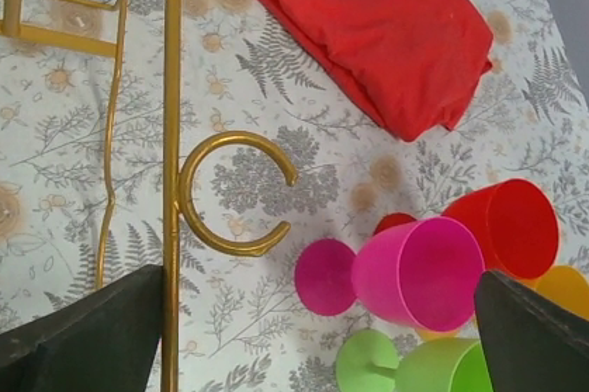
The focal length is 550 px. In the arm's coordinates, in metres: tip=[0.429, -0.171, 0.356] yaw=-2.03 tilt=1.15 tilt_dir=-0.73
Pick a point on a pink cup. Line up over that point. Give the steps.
Pink cup: pixel (416, 271)
Going straight down, the gripper lands at: (103, 301)
Gap right in the image ≈ 0.226 m
Gap up in the image ≈ 0.025 m
Image right, in the arm's axes = (cos(yaw), sin(yaw)) = (cos(-2.03), sin(-2.03)) = (-0.443, -0.896)
Image up, in the arm's axes = (-sin(yaw), cos(yaw)) = (0.896, -0.443)
Move = gap right × image right + gap up × image up = 0.226 × (-0.443, -0.896) + 0.025 × (0.896, -0.443) = (-0.078, -0.214) m
New position = tip + move = (0.429, -0.171) + (-0.078, -0.214) = (0.351, -0.385) m
Length of the move = √((-0.078)² + (-0.214)²) = 0.228 m
Lined up already (within 0.02 m)? 0.228 ≥ 0.02, so no
